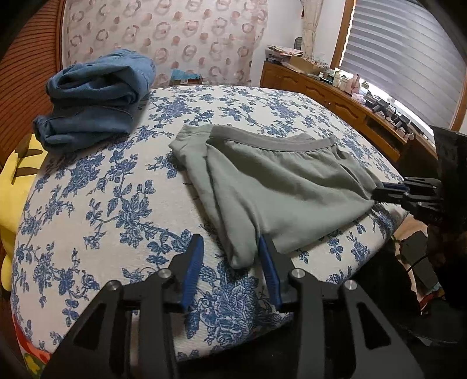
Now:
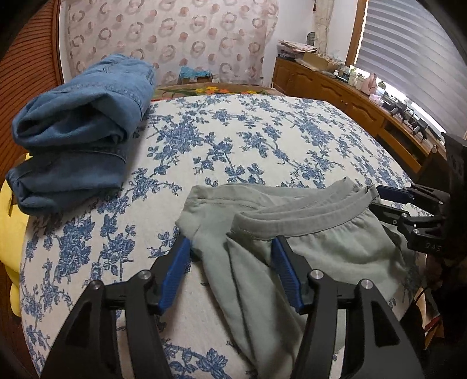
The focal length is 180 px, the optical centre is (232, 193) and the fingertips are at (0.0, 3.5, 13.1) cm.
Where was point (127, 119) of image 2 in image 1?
[139, 86]
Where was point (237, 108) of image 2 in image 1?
[220, 93]
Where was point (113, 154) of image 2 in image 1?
[124, 111]
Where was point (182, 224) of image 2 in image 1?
[173, 145]
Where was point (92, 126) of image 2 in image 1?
[115, 87]
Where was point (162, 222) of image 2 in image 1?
[158, 151]
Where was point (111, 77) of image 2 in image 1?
[126, 61]
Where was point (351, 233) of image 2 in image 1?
[307, 161]
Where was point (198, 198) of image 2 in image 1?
[185, 133]
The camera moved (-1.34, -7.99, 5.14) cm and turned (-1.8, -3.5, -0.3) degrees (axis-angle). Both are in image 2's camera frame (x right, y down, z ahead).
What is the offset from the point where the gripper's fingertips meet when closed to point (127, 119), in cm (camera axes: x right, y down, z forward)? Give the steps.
Same point in image 1: (139, 86)
Lens distortion: too large to triangulate
Depth ~ 13.5 cm
Right of the camera ~ -9.6 cm
Down from the camera ~ -6.8 cm
Offset = (right, down, depth) - fingertips = (-9.6, -6.8, 13.5) - (0.0, 3.5, 13.1) = (-9.6, -10.3, 0.4) cm
Would the fingertips close on that exact spot? no
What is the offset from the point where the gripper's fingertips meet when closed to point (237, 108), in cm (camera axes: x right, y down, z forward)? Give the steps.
Same point in image 1: (220, 93)
Lens distortion: too large to triangulate
Depth ~ 30.2 cm
Right of the camera ~ 1.0 cm
Down from the camera ~ -15.6 cm
Offset = (right, down, depth) - fingertips = (1.0, -15.6, 30.2) - (0.0, 3.5, 13.1) = (1.0, -19.1, 17.1) cm
Would the fingertips close on that exact spot? no
